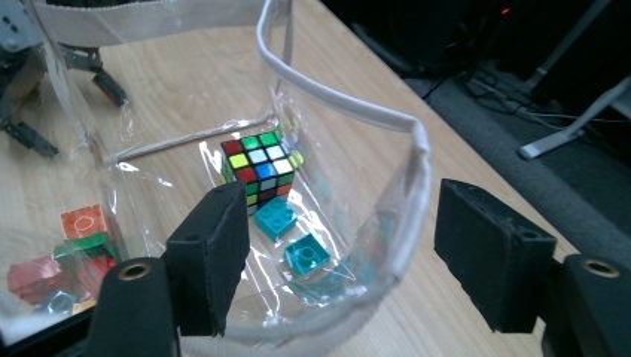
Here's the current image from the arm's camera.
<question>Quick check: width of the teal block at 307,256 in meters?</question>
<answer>0.035</answer>
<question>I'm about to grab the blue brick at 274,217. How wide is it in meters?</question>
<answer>0.035</answer>
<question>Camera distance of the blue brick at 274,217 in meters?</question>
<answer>0.315</answer>
